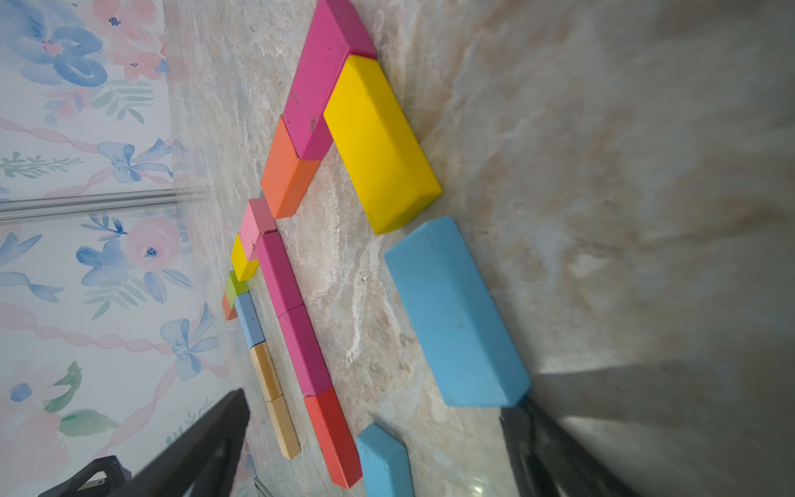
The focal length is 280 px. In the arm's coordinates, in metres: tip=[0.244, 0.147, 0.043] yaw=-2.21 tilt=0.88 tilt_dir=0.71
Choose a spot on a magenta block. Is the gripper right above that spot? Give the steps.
Magenta block: pixel (338, 37)
Where the gripper would land: (426, 375)
Gap right in the picture ~ -0.051 m
Gap up in the picture ~ 0.119 m
Picture right, in the arm's axes = (cos(yaw), sin(yaw)) = (cos(-2.21), sin(-2.21)) = (-0.597, -0.803)
Picture up, in the arm's axes = (-sin(yaw), cos(yaw)) = (0.803, -0.597)
Move = gap right * picture right + gap up * picture up = -0.051 * (-0.597, -0.803) + 0.119 * (0.803, -0.597) = (0.126, -0.030) m
Goal = tip + move = (0.244, 0.147) + (0.126, -0.030) = (0.370, 0.117) m
Length of the move = sqrt(0.126**2 + (-0.030)**2) = 0.130 m
Lined up (within 0.02 m)? 0.130 >= 0.02, so no
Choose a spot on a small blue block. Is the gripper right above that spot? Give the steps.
Small blue block: pixel (249, 322)
Where the gripper would land: (426, 375)
Gap right in the picture ~ -0.267 m
Gap up in the picture ~ -0.097 m (measured in the arm's xy plane; from this camera angle, the point appears above the landing spot)
Picture right, in the arm's axes = (cos(yaw), sin(yaw)) = (cos(-2.21), sin(-2.21)) = (-0.597, -0.803)
Picture up, in the arm's axes = (-sin(yaw), cos(yaw)) = (0.803, -0.597)
Move = gap right * picture right + gap up * picture up = -0.267 * (-0.597, -0.803) + (-0.097) * (0.803, -0.597) = (0.082, 0.272) m
Goal = tip + move = (0.244, 0.147) + (0.082, 0.272) = (0.326, 0.419) m
Length of the move = sqrt(0.082**2 + 0.272**2) = 0.284 m
Lined up (within 0.02 m)? 0.284 >= 0.02, so no
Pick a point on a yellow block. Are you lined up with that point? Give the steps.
Yellow block: pixel (393, 178)
Where the gripper would land: (426, 375)
Gap right in the picture ~ -0.019 m
Gap up in the picture ~ 0.069 m
Picture right, in the arm's axes = (cos(yaw), sin(yaw)) = (cos(-2.21), sin(-2.21)) = (-0.597, -0.803)
Picture up, in the arm's axes = (-sin(yaw), cos(yaw)) = (0.803, -0.597)
Move = gap right * picture right + gap up * picture up = -0.019 * (-0.597, -0.803) + 0.069 * (0.803, -0.597) = (0.067, -0.026) m
Goal = tip + move = (0.244, 0.147) + (0.067, -0.026) = (0.311, 0.121) m
Length of the move = sqrt(0.067**2 + (-0.026)**2) = 0.072 m
Lined up (within 0.02 m)? 0.072 >= 0.02, so no
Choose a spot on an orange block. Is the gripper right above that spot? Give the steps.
Orange block: pixel (288, 174)
Where the gripper would land: (426, 375)
Gap right in the picture ~ -0.107 m
Gap up in the picture ~ 0.067 m
Picture right, in the arm's axes = (cos(yaw), sin(yaw)) = (cos(-2.21), sin(-2.21)) = (-0.597, -0.803)
Picture up, in the arm's axes = (-sin(yaw), cos(yaw)) = (0.803, -0.597)
Move = gap right * picture right + gap up * picture up = -0.107 * (-0.597, -0.803) + 0.067 * (0.803, -0.597) = (0.118, 0.046) m
Goal = tip + move = (0.244, 0.147) + (0.118, 0.046) = (0.362, 0.193) m
Length of the move = sqrt(0.118**2 + 0.046**2) = 0.127 m
Lined up (within 0.02 m)? 0.127 >= 0.02, so no
